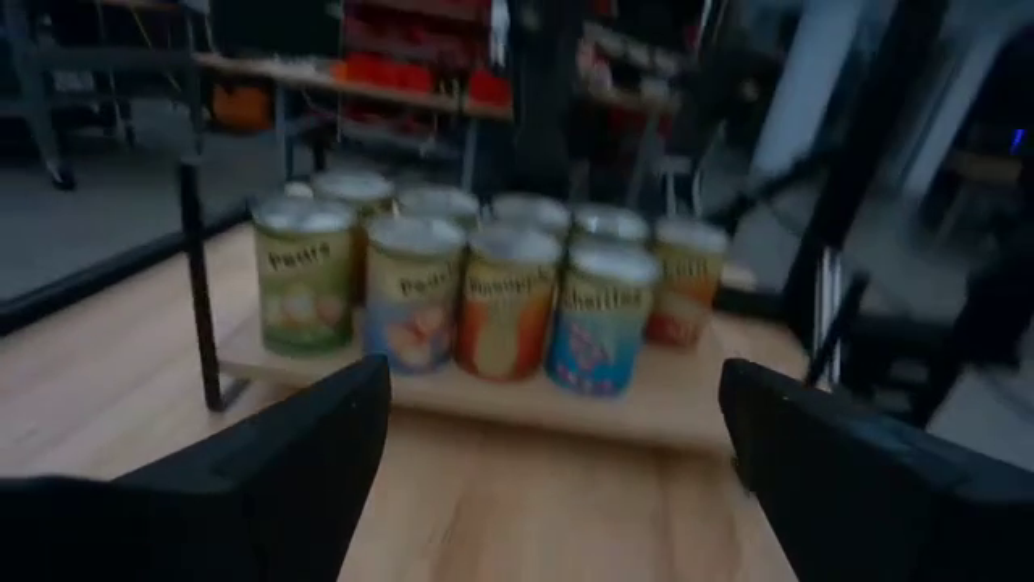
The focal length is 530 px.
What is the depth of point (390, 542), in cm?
29.6
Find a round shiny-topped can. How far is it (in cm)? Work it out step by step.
Pixel: (605, 304)
Endpoints: (584, 393), (619, 245)
Span in the image = sqrt((619 - 584)**2 + (393 - 245)**2) = 152 px
Real span ~ 11.2 cm
Distance = focal length * real span / span in the image = 530 * 11.2 / 152 = 39.1 cm
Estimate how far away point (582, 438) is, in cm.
40.6
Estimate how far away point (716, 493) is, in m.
0.377
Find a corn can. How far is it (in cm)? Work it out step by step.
Pixel: (690, 248)
Endpoints: (681, 344), (693, 220)
Span in the image = sqrt((693 - 681)**2 + (344 - 220)**2) = 125 px
Real span ~ 11.0 cm
Distance = focal length * real span / span in the image = 530 * 11.0 / 125 = 46.6 cm
